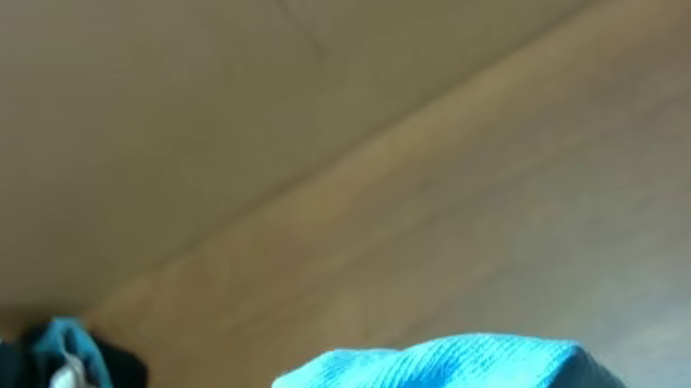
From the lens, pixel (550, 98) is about 69.0 cm away.
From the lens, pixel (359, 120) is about 78.3 cm away.
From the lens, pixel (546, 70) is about 70.9 cm away.
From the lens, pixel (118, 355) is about 82.4 cm away.
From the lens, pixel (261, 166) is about 80.7 cm away.
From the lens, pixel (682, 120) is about 59.9 cm away.
